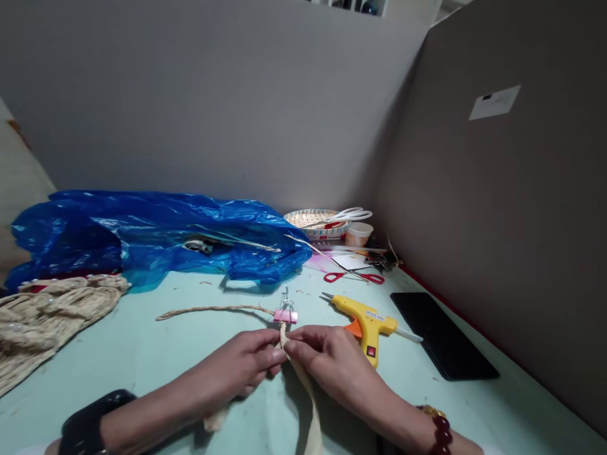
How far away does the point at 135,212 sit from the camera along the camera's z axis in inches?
16.73

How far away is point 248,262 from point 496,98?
509mm

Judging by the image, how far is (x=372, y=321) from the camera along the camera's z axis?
0.305m

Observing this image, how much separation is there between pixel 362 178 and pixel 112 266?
642mm

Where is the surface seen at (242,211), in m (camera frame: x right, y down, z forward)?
(-0.124, -0.046, 0.434)

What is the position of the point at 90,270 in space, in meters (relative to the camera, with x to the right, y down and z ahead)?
(-0.410, 0.109, 0.408)

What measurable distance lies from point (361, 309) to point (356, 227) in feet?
0.956

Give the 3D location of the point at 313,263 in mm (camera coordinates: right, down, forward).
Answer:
(24, 108, 474)

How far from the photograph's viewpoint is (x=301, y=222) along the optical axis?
0.593m

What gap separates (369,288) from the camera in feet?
1.327

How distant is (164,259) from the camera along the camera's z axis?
1.300 feet

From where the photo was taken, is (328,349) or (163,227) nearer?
(328,349)

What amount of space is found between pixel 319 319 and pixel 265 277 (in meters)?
0.121

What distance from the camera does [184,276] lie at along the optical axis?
40.4 cm

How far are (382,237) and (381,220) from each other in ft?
0.217

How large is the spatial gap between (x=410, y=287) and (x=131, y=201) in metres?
0.590

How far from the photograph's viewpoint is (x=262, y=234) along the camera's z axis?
51.5cm

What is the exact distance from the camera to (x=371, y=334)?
0.286 m

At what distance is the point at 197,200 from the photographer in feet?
1.413
